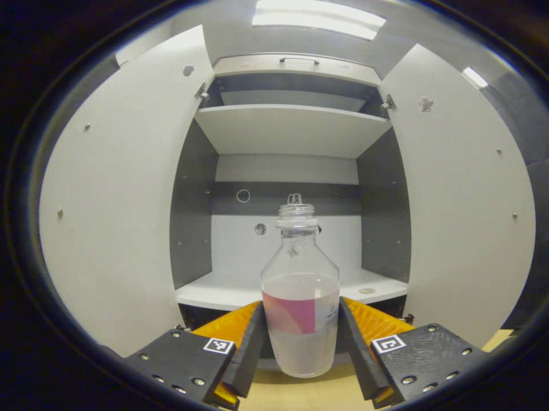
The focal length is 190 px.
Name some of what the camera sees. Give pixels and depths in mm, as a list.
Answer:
- bottle [299, 302]: 99 mm

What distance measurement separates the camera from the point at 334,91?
1.463 feet

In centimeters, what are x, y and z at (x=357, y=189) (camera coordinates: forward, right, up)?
(58.8, 28.6, 6.6)

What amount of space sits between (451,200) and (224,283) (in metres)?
0.54

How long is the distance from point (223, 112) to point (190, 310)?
52.2 centimetres

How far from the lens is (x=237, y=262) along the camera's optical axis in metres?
0.53

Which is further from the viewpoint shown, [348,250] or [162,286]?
[348,250]

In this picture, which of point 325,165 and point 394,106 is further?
point 325,165

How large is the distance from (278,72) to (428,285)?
68.1 centimetres

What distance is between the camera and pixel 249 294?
37.9 centimetres

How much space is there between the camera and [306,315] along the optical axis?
0.10 meters

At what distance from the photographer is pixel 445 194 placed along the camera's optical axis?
8.05 inches

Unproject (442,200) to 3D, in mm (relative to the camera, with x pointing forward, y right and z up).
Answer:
(213, 282, 12)

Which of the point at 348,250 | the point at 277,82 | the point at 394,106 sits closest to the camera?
the point at 394,106

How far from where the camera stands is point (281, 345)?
10.4 cm

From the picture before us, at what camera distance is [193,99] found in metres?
0.33

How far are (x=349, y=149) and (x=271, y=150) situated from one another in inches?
10.10

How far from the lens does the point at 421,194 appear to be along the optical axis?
0.886ft
